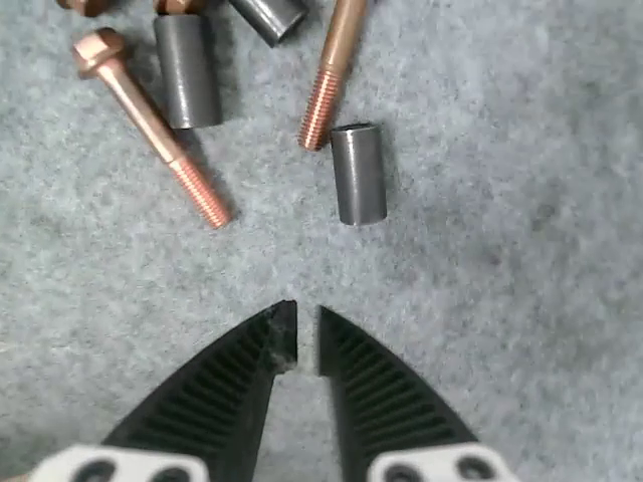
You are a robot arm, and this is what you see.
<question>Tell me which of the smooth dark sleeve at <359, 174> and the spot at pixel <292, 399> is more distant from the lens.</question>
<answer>Looking at the smooth dark sleeve at <359, 174> and the spot at pixel <292, 399>, the one further back is the spot at pixel <292, 399>.</answer>
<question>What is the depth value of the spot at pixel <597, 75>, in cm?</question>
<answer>The camera is separated from the spot at pixel <597, 75> by 16.9 centimetres.</answer>
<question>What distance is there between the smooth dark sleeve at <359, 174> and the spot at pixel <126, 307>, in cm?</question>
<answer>As the crow flies, the smooth dark sleeve at <359, 174> to the spot at pixel <126, 307> is 10.9 centimetres.</answer>
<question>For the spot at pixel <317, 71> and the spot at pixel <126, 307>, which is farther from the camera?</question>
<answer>Checking the spot at pixel <317, 71> against the spot at pixel <126, 307>, the farther from the camera turns out to be the spot at pixel <126, 307>.</answer>
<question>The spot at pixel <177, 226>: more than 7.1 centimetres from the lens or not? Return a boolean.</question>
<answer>True</answer>
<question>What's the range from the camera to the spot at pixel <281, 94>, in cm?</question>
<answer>Measured from the camera, the spot at pixel <281, 94> is 16.4 centimetres away.</answer>
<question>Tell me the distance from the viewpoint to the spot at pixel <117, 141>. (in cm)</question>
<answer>In this image, the depth of the spot at pixel <117, 141> is roughly 16.5 centimetres.</answer>
